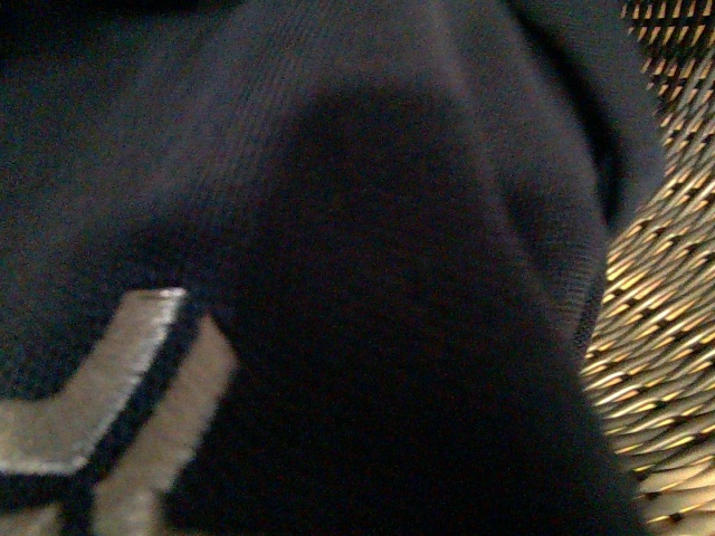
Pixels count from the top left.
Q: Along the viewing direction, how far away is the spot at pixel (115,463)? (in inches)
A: 2.5
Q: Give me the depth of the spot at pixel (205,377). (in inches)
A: 2.5
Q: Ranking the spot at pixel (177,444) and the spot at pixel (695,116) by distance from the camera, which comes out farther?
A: spot at pixel (695,116)
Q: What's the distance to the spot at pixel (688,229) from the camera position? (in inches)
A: 8.0
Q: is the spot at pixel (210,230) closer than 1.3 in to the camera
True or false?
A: False.
